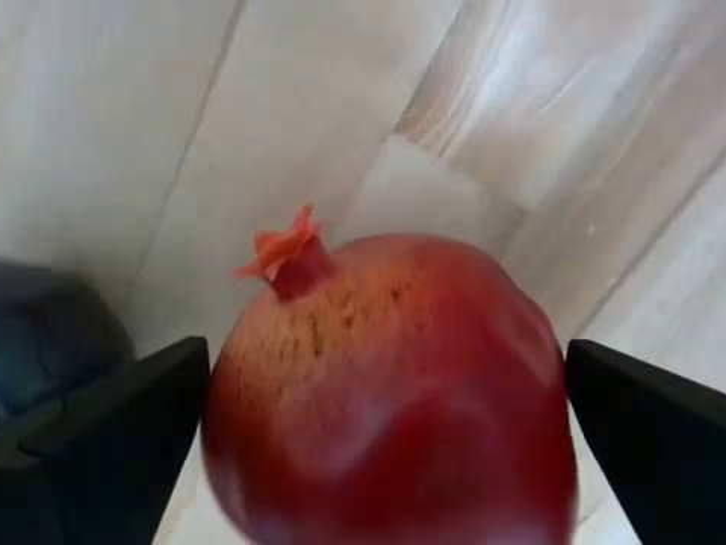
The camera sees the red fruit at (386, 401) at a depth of 77 millimetres.
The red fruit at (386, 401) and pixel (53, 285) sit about 88 millimetres from each other.
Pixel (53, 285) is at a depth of 115 millimetres.
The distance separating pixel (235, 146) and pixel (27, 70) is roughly 50 millimetres.
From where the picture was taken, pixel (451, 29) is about 112 millimetres away.
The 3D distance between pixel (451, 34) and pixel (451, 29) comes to 1 millimetre.
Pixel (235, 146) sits 120 millimetres from the camera.
